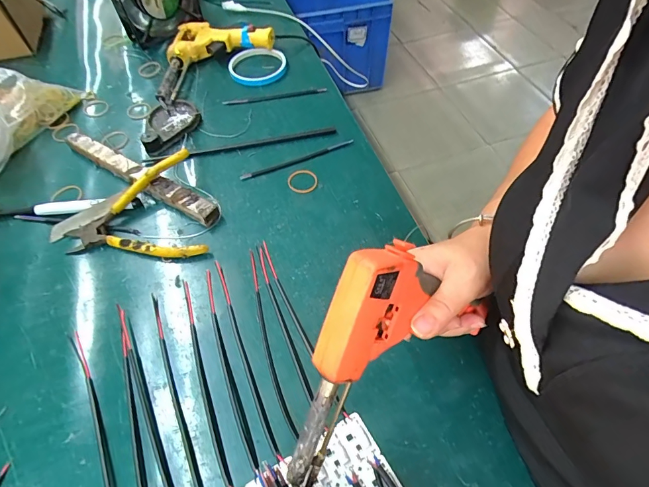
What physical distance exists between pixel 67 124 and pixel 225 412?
1.388 feet

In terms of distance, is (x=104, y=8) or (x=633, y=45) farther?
(x=104, y=8)

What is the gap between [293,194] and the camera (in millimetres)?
441

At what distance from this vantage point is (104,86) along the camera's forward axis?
52.9 centimetres

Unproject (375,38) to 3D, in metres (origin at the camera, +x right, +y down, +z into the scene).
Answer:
(0.204, -0.829, 1.570)

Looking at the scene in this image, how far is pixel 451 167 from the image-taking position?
1.450 metres

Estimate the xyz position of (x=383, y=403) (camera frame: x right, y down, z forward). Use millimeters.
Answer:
(48, 131, 318)

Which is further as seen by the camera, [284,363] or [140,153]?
[140,153]

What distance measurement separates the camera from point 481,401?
0.315 meters

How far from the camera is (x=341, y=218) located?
0.422 meters

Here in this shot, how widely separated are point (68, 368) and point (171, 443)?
0.385 feet

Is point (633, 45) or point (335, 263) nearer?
point (633, 45)

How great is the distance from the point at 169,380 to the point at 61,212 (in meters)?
0.233

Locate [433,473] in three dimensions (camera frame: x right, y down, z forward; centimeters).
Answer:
(8.1, 17.1, 28.9)

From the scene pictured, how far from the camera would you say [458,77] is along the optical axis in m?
1.742

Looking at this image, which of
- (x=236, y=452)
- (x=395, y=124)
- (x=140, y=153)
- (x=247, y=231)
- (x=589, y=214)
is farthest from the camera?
(x=395, y=124)

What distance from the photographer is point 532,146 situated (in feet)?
1.206

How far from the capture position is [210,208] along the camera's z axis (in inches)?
16.28

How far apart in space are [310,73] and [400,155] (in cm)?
111.3

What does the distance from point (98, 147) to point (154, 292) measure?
0.206 meters

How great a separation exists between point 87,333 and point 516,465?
374 millimetres

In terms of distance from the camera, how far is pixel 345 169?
0.462 metres

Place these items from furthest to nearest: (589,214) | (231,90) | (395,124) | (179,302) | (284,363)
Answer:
(395,124), (231,90), (179,302), (284,363), (589,214)
